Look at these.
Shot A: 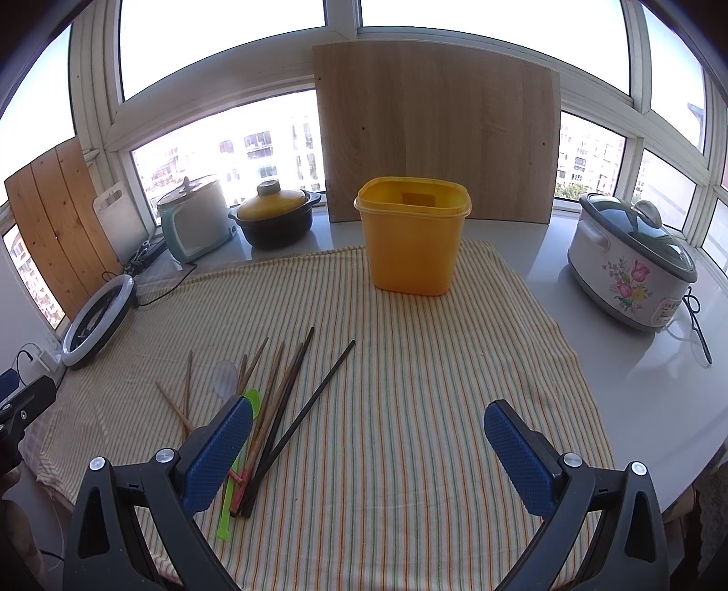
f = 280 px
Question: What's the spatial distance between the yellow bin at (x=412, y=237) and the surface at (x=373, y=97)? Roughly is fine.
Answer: 0.34 m

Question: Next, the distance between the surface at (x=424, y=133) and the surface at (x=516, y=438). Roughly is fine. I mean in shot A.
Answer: 0.55 m

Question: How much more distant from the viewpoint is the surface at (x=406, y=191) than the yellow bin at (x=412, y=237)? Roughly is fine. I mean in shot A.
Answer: 0.06 m

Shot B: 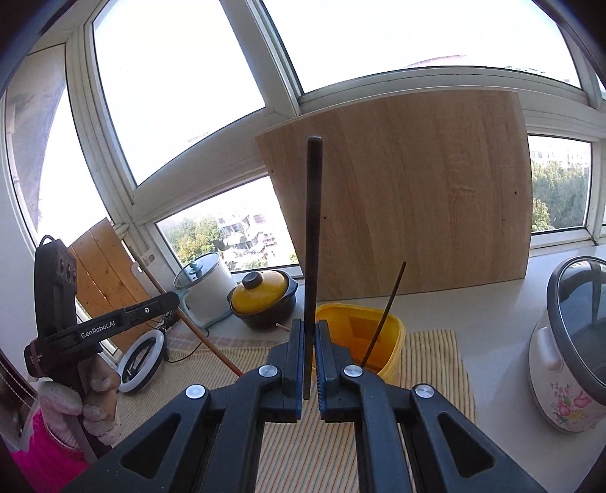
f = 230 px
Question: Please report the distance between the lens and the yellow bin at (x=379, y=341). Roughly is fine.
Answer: 0.31 m

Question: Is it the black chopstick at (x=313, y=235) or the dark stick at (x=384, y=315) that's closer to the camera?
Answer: the black chopstick

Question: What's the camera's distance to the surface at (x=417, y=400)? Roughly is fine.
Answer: 0.06 m

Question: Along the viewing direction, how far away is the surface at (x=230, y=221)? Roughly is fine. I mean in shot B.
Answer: 0.69 m

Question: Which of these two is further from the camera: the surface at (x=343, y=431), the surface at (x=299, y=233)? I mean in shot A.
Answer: the surface at (x=299, y=233)

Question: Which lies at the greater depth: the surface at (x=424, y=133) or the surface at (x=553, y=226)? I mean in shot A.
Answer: the surface at (x=553, y=226)

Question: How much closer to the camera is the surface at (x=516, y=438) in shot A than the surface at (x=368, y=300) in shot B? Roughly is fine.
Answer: 0.43 m

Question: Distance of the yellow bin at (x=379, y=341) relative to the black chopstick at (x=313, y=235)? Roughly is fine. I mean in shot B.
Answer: 0.27 m

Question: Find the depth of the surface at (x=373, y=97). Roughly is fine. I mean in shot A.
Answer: 0.41 m

